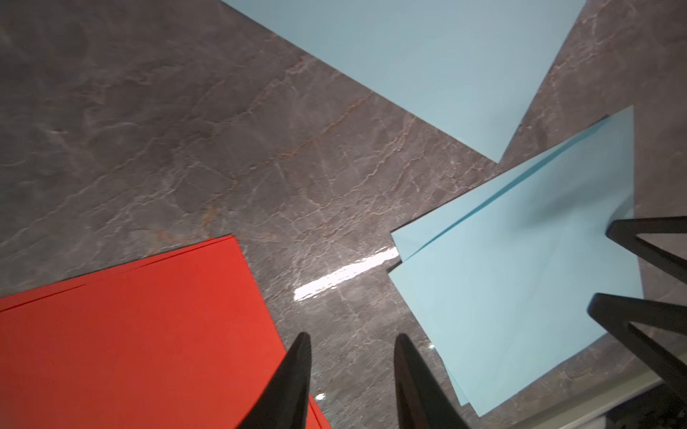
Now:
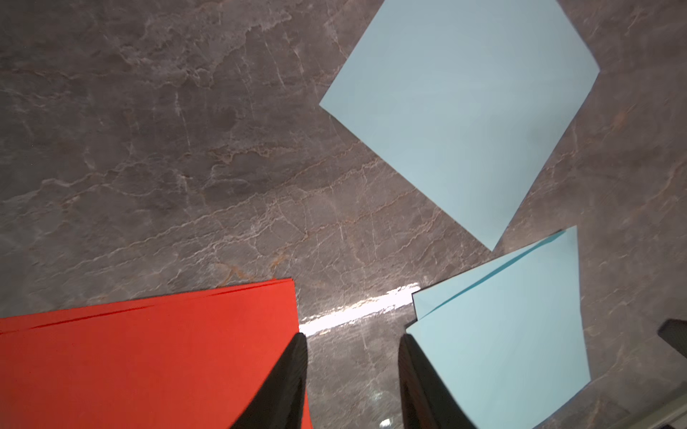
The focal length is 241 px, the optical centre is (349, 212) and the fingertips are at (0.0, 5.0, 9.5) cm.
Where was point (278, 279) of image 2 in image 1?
[217, 237]
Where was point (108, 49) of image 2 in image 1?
out of view
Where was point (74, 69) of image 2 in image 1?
out of view
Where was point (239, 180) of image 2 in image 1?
[126, 123]
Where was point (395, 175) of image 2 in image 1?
[338, 77]
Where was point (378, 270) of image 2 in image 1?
[340, 210]
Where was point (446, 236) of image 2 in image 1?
[427, 153]
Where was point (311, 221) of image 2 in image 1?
[236, 162]
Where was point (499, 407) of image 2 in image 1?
[514, 351]
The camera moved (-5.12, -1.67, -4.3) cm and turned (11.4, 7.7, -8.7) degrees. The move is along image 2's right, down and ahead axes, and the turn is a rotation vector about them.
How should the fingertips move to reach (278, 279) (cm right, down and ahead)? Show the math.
Same point in image 1: (217, 237)
Lens distortion: small
Without the rotation = (217, 237) rotated by (-11.4, -7.7, 8.7) degrees = (159, 266)
Shift in x = 159 - 278 = -119 px
Pixels from centre = 159 - 349 = -190 px
Depth = (focal length × move right - pixels from centre × move ahead) / shift = (241 × (-5.12) - (-190) × (-4.3)) / (-119) = (-1233.92 - 817) / (-119) = -2050.92 / (-119) = 17.2 cm
Right of the camera ≈ -5.0 cm
Down from the camera ≈ 4.5 cm
From the fingertips = (right, down, depth) - fingertips = (-5.0, 4.5, 17.2) - (0.0, 5.0, 9.5) = (-5.0, -0.5, 7.7) cm
Between the fingers? no
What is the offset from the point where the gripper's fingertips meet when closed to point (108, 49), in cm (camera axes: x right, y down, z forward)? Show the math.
Same point in image 1: out of view, so can't triangulate
Estimated depth ≈ 13.0 cm
Right of the camera ≈ -13.1 cm
Down from the camera ≈ -8.3 cm
From the fingertips = (right, down, depth) - fingertips = (-13.1, -8.3, 13.0) - (0.0, 5.0, 9.5) = (-13.1, -13.3, 3.5) cm
Between the fingers? no
